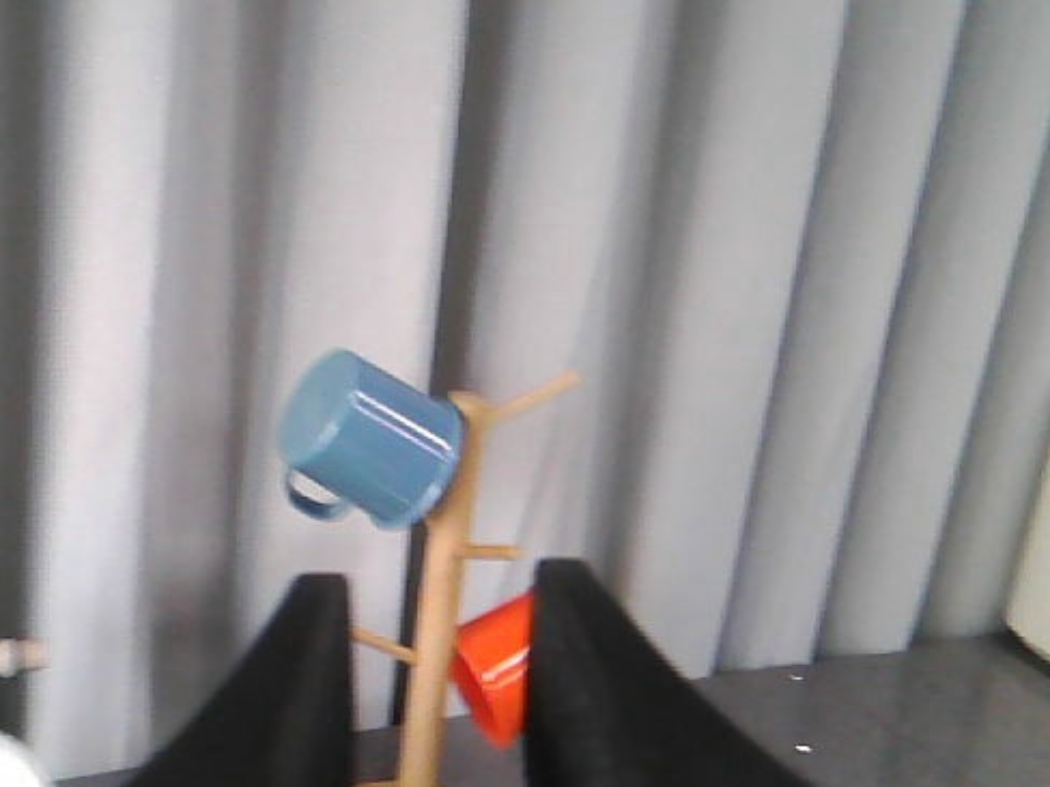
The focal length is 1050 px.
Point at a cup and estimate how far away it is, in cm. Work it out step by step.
Position in the image: (381, 444)
Endpoints: (284, 409), (442, 492)
Span in pixels = sqrt((442 - 284)^2 + (492 - 409)^2) = 178 px
Physical span: about 9.3 cm
Depth = focal length * physical span / span in pixels = 1050 * 9.3 / 178 = 54.9 cm
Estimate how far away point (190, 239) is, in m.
0.60
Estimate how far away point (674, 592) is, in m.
0.84
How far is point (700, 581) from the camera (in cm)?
83.4
